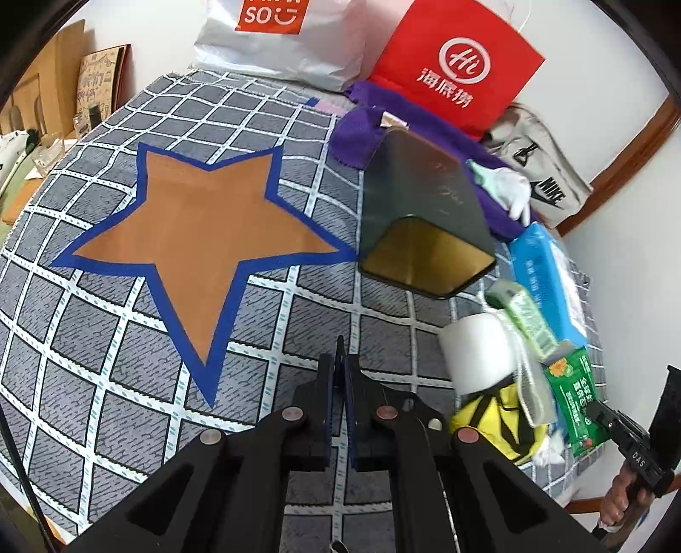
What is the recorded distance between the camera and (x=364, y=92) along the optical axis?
264 mm

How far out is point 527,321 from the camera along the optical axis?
6.57 inches

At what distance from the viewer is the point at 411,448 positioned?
0.062m

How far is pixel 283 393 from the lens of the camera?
121 millimetres

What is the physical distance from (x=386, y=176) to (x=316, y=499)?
0.632 ft

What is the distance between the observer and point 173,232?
0.132 m

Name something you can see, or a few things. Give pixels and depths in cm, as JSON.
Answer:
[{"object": "dark tin", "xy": [421, 221], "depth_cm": 12.7}]

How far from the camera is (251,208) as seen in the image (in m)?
0.158

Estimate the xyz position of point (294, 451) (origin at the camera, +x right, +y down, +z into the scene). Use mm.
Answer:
(-12, 46, 66)

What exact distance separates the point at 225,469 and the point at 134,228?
0.471 feet

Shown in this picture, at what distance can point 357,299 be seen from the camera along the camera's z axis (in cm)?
16.2

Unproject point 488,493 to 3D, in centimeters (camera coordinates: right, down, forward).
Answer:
(3.8, 4.9, 4.3)

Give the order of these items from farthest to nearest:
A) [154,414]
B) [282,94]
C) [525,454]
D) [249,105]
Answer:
[282,94] > [249,105] > [525,454] > [154,414]

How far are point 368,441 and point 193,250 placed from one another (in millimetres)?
132

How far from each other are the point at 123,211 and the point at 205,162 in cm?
7.3

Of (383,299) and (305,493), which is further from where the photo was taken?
(383,299)

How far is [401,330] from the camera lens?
16.4cm

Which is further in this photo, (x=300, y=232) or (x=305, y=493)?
(x=300, y=232)
